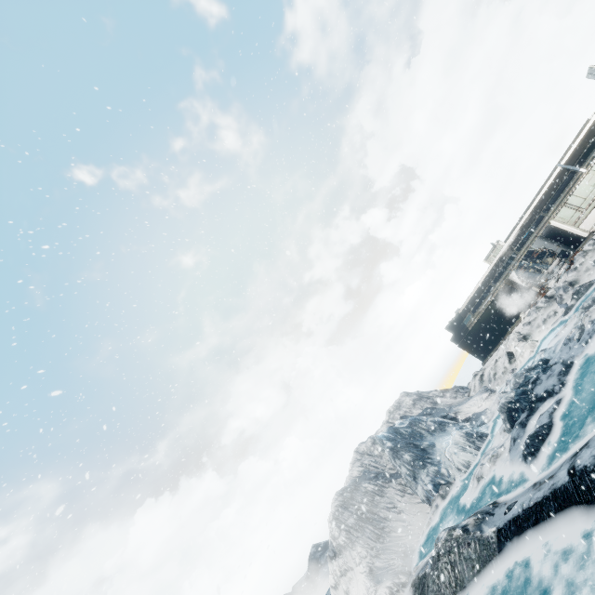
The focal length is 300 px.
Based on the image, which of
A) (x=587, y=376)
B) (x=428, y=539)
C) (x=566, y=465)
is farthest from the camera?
(x=428, y=539)

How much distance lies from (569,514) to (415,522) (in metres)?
14.2

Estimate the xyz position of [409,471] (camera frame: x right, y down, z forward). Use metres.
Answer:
(8.44, 13.13, 22.41)

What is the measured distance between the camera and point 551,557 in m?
8.24

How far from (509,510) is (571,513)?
2878 mm

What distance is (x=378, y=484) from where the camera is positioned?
23.6 meters

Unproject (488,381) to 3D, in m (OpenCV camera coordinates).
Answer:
(16.38, 7.21, 25.50)

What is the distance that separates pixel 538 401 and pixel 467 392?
15.0 m

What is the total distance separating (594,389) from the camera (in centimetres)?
1185

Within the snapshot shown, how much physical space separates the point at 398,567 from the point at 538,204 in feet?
98.3

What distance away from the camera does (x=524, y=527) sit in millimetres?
9594

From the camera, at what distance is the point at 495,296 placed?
2831 centimetres

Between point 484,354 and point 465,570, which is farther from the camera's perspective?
point 484,354

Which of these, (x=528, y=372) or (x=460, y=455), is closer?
(x=528, y=372)

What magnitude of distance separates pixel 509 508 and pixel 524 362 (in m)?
14.5

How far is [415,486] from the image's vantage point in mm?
21469

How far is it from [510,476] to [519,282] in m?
19.4

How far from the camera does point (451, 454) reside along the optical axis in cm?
1927

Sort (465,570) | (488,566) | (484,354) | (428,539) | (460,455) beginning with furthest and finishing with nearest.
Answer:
(484,354) > (460,455) > (428,539) > (465,570) > (488,566)

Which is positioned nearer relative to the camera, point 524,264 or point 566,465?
point 566,465

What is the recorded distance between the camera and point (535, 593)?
8.03 m

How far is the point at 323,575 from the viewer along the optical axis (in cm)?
3894

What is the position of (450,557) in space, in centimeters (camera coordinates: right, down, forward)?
(598, 1017, 1164)
